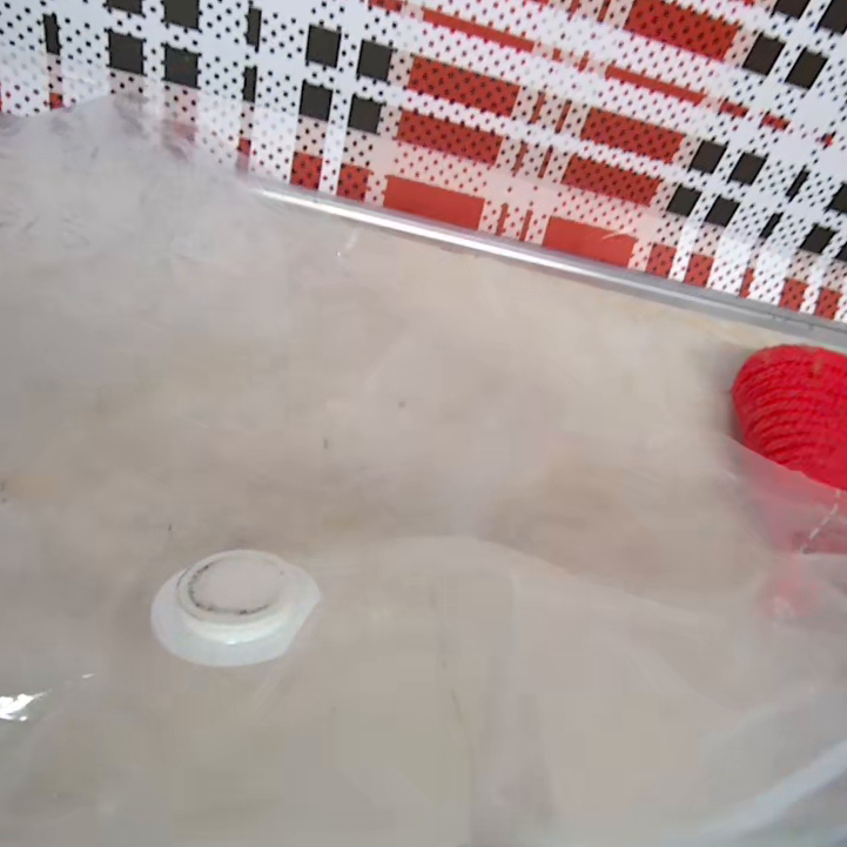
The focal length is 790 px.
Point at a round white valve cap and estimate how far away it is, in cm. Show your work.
Pixel: (233, 607)
Edges: (152, 608), (313, 608)
Size in pixels = 313 - 152 = 161 px
Physical size ≈ 6.0 cm
Distance = focal length · physical size / size in pixels = 790 · 6.0 / 161 = 29.4 cm
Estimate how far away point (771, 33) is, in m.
0.47
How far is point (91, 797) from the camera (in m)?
0.25
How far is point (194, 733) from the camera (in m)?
0.27
